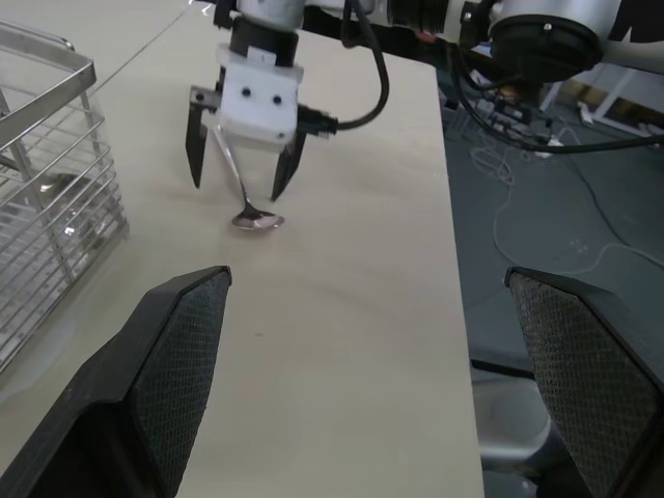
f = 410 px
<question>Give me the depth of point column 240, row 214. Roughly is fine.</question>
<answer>Roughly 332 millimeters.</answer>
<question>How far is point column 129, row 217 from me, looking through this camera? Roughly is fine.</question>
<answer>I'd estimate 321 millimeters.</answer>
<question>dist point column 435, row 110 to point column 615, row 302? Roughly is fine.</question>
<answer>Just about 533 millimeters.</answer>
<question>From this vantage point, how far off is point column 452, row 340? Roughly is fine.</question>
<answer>309 millimeters or so.</answer>
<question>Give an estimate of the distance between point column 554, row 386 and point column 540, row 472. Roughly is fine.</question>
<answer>375 millimeters or so.</answer>
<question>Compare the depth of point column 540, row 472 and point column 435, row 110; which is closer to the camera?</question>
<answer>The nearer one is point column 540, row 472.</answer>
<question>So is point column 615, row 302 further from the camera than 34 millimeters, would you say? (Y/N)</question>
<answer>Y</answer>
